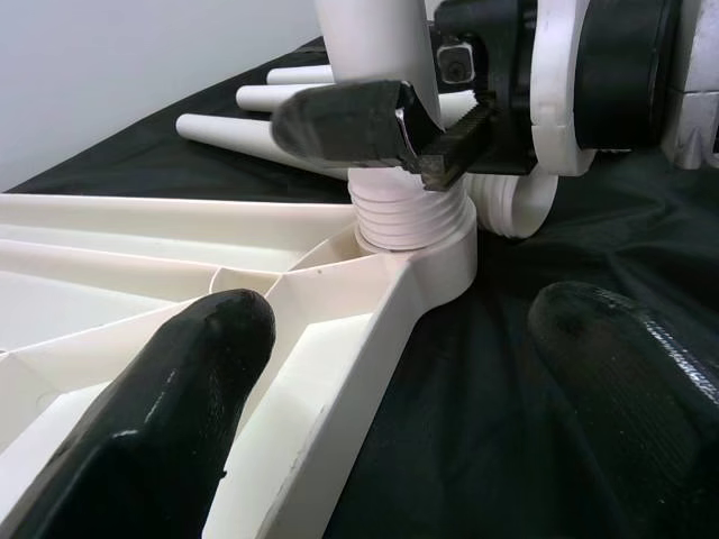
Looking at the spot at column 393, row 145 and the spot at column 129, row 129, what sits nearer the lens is the spot at column 393, row 145.
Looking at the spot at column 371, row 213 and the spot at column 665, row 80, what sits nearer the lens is the spot at column 665, row 80.
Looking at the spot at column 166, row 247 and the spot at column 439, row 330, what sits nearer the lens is the spot at column 439, row 330.
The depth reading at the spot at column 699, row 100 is 11.2 cm.
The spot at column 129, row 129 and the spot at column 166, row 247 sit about 34.3 cm from each other.
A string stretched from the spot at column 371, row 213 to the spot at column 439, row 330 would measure 6.1 cm.
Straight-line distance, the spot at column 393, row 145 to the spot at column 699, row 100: 7.7 cm.
